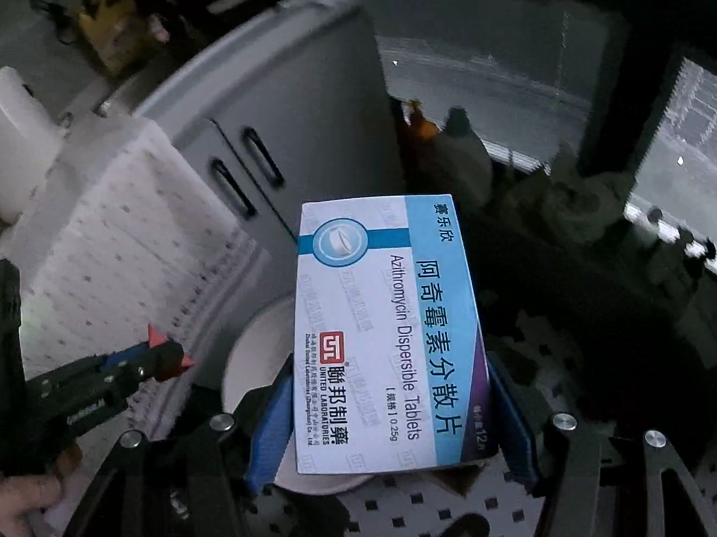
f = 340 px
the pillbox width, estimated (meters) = 0.06
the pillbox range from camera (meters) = 0.11
